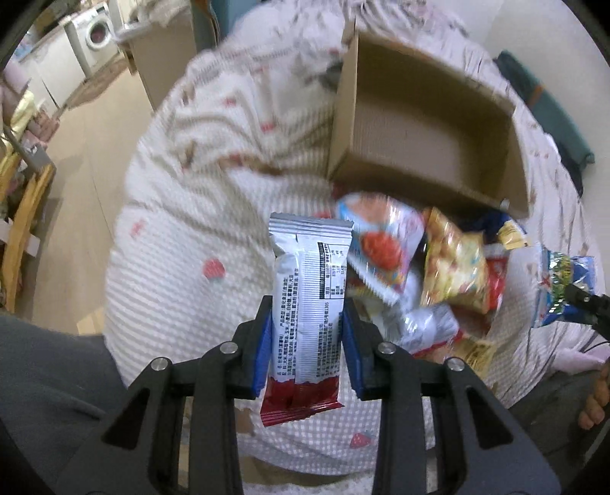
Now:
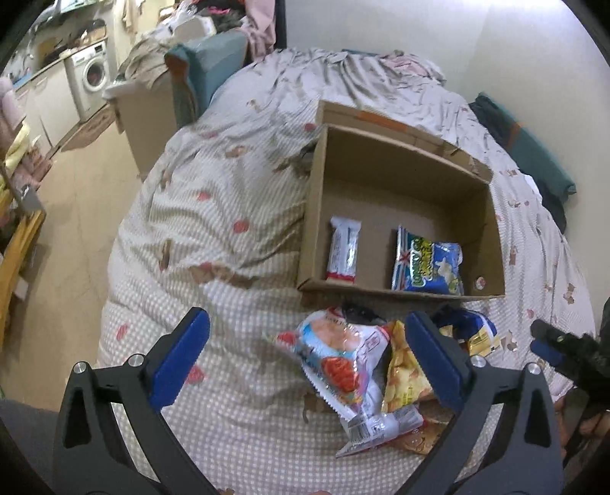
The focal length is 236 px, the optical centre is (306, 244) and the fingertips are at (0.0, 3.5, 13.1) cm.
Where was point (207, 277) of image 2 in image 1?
[234, 167]
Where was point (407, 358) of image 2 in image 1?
[444, 248]
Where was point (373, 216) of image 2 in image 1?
[402, 124]
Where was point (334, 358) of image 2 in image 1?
[375, 232]
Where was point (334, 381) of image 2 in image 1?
[375, 259]
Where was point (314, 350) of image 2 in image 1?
[353, 227]
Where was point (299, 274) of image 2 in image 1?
[331, 166]
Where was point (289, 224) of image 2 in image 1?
[319, 124]
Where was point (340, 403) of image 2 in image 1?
[381, 284]
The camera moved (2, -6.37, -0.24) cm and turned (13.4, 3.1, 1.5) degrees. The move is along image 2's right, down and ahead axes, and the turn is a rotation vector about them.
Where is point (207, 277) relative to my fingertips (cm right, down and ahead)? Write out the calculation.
In image 1: (234, 167)
Lens distortion: too large to triangulate
Depth by eye ≈ 24.9 cm
Right of the camera ≈ -11.3 cm
Down from the camera ≈ 3.8 cm
Offset = (right, down, depth) − fingertips = (-11.3, 3.8, 24.9) − (0.0, 3.5, 13.1) = (-11.3, 0.3, 11.8) cm
Between the fingers? no
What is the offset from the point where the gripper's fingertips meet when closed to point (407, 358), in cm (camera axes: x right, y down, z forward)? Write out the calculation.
In image 1: (444, 248)
Lens distortion: too large to triangulate
Depth by eye ≈ 18.8 cm
Right of the camera ≈ 9.5 cm
Down from the camera ≈ 10.7 cm
Offset = (right, down, depth) − fingertips = (9.5, 10.7, 18.8) − (0.0, 3.5, 13.1) = (9.5, 7.2, 5.7) cm
Between the fingers? no
